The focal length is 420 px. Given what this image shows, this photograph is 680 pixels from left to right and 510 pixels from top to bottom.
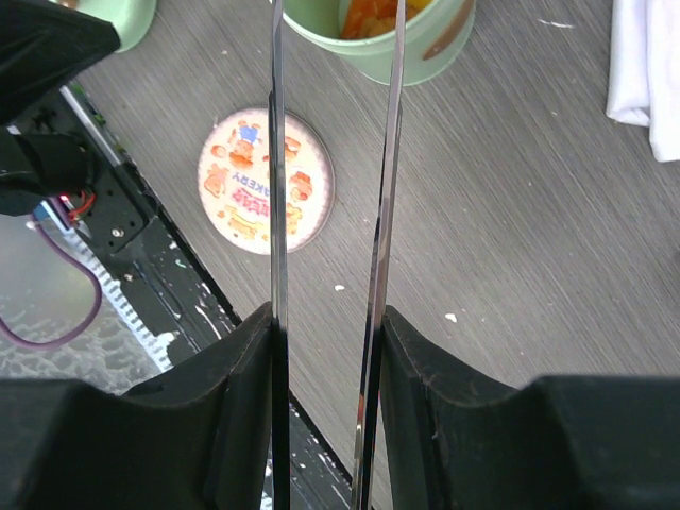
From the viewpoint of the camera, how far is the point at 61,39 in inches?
8.02

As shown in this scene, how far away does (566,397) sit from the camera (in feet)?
0.11

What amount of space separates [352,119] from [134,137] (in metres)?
0.23

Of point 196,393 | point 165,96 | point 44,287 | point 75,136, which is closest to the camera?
point 196,393

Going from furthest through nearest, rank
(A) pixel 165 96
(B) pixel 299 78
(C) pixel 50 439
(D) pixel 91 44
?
(A) pixel 165 96, (B) pixel 299 78, (D) pixel 91 44, (C) pixel 50 439

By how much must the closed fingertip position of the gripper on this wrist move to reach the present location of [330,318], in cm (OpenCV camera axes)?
(-0.1, 4.0, 26.3)

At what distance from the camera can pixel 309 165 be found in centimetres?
36.2

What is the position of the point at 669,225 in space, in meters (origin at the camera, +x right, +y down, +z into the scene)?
(0.250, -0.025, 0.308)

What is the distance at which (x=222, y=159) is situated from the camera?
0.39m

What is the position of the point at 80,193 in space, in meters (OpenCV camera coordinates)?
(-0.273, -0.071, 0.445)

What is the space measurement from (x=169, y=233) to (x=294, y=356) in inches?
7.32

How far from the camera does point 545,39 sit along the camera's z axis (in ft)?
0.98

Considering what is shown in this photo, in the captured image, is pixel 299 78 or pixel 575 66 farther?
pixel 299 78

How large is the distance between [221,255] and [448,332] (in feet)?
0.78

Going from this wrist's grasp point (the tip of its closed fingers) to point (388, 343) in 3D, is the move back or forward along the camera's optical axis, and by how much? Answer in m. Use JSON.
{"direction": "back", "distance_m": 0.043}

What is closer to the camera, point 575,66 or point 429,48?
point 429,48

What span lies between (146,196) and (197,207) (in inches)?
2.57

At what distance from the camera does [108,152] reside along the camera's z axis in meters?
0.44

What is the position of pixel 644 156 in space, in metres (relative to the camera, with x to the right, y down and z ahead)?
(0.226, -0.075, 0.301)

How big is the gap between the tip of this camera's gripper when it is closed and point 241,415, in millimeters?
71

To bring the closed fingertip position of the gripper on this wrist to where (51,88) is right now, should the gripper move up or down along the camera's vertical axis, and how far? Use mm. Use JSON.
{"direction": "up", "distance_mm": 107}

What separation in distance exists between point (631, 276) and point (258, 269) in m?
0.33

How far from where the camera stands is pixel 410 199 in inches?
14.13

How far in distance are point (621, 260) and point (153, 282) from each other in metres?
0.45

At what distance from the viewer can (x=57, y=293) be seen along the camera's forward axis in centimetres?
51.1

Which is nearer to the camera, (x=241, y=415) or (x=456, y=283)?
(x=241, y=415)

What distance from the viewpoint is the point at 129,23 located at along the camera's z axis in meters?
0.37
